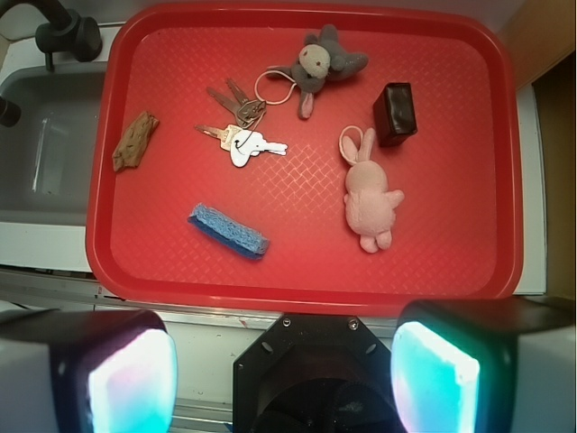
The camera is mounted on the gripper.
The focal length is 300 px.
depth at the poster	not in view
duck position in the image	no duck visible
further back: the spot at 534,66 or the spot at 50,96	the spot at 50,96
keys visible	Y
